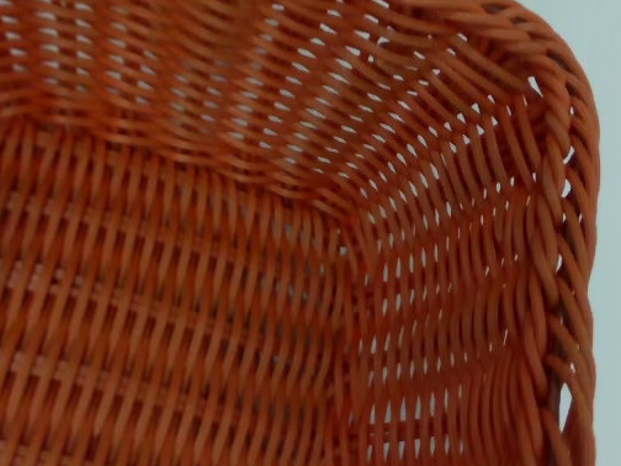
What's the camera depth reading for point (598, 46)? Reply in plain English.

Estimated at 15.1 inches.

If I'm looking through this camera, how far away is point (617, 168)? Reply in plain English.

14.2 inches, roughly.

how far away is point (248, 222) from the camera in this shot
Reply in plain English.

11.4 inches from the camera.

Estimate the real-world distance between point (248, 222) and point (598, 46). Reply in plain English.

roughly 8.5 inches

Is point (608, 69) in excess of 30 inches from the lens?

no

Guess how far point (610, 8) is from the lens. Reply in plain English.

It's about 15.6 inches away.

